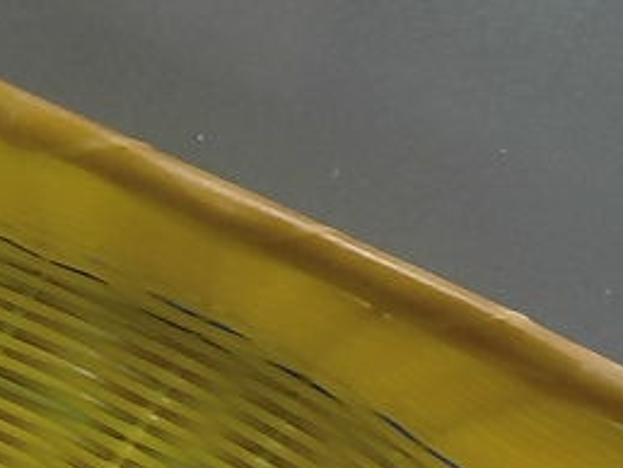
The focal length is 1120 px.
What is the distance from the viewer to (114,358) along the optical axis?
0.29m

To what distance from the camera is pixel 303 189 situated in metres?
0.30

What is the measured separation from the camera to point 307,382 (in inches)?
11.44

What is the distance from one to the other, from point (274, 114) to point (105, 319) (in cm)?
7.2

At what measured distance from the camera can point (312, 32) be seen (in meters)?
0.31

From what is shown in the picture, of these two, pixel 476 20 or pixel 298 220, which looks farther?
pixel 476 20

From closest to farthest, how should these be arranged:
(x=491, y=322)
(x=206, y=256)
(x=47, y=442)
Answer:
(x=491, y=322), (x=206, y=256), (x=47, y=442)

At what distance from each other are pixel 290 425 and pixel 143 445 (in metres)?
0.04

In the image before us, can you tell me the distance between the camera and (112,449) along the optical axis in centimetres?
28.8

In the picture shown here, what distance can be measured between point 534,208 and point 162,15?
11.5cm

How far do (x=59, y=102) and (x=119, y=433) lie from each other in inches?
3.62

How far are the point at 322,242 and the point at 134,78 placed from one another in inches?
3.93

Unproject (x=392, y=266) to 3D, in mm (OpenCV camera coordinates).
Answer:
(17, 7, 235)

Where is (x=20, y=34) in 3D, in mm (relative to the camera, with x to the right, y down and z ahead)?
(-80, -55, 309)

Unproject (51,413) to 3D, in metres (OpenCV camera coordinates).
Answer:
(-0.068, 0.047, 0.289)

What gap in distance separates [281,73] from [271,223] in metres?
0.09

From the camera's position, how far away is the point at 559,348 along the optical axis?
0.23 meters

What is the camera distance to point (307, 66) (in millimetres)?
309

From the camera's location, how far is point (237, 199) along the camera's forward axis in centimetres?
23.5

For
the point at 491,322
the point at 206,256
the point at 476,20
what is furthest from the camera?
the point at 476,20

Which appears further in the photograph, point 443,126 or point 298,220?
point 443,126

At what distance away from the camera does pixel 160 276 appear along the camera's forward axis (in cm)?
27.8
